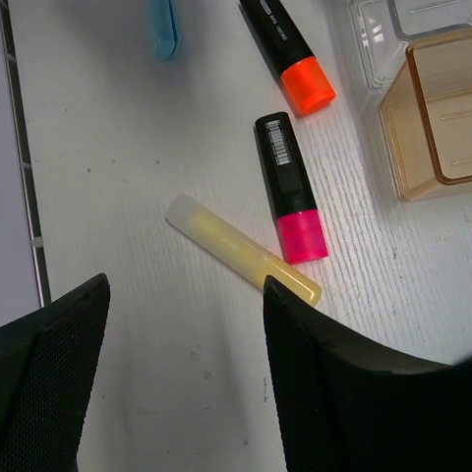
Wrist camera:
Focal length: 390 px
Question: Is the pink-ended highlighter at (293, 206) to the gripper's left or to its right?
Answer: Pretty sure it's right.

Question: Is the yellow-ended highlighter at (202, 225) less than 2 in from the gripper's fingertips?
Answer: no

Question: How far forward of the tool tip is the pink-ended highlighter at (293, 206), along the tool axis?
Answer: I'd say 9.7 cm.

